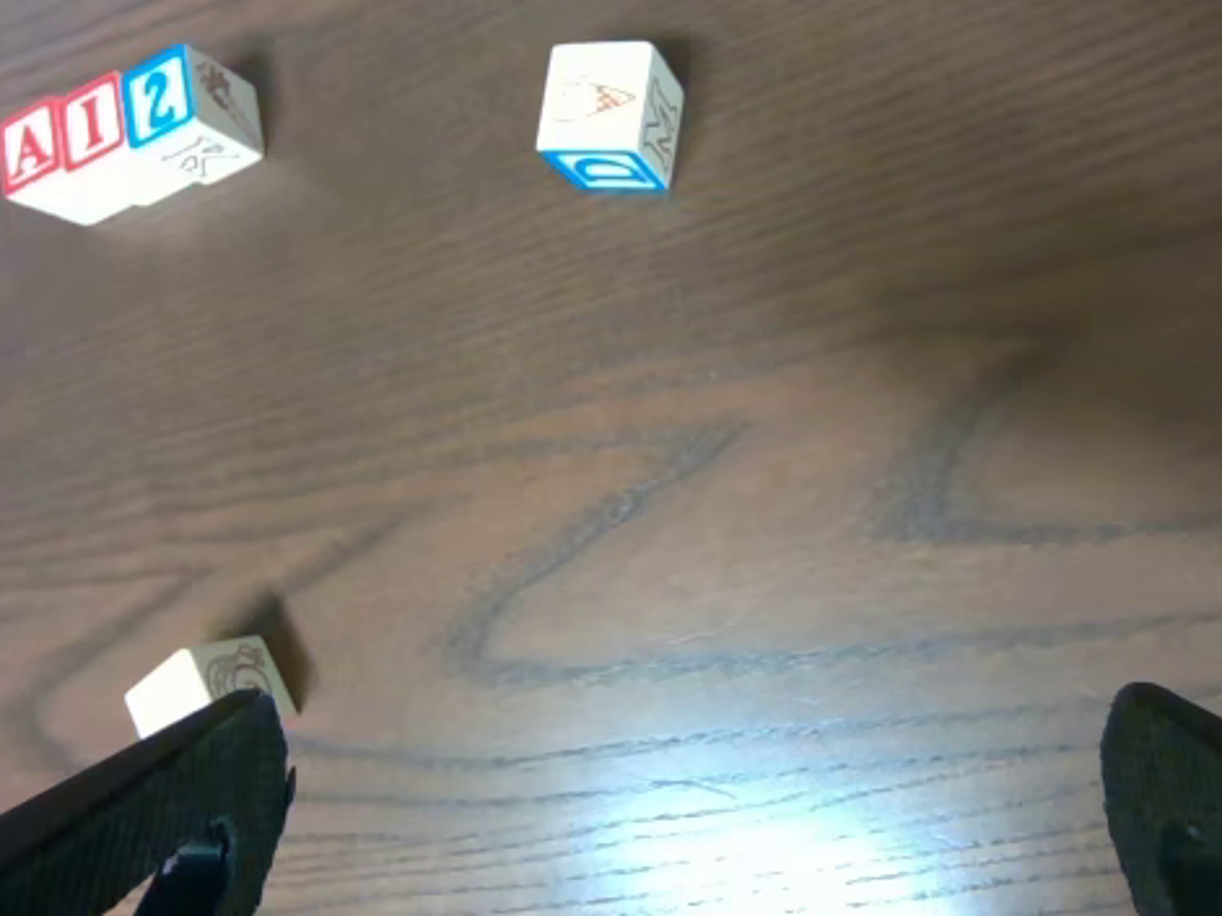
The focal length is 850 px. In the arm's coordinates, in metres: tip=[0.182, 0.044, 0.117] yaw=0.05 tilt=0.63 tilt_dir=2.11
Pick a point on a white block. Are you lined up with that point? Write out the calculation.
White block: at (613, 110)
Spot straight below the gripper: (846, 638)
Offset right in the image ~ -0.055 m
Offset up in the image ~ 0.138 m
Image right, in the arm's axes = (cos(yaw), sin(yaw)) = (cos(0.05), sin(0.05)) = (0.999, 0.050)
Image up, in the arm's axes = (-sin(yaw), cos(yaw)) = (-0.050, 0.999)
Move = offset right * image right + offset up * image up = -0.055 * (0.999, 0.050) + 0.138 * (-0.050, 0.999) = (-0.062, 0.135) m
New position = tip + move = (0.182, 0.044) + (-0.062, 0.135) = (0.120, 0.179) m
Length of the move = sqrt((-0.062)**2 + 0.135**2) = 0.149 m
Lined up (within 0.02 m)? 0.149 >= 0.02, so no
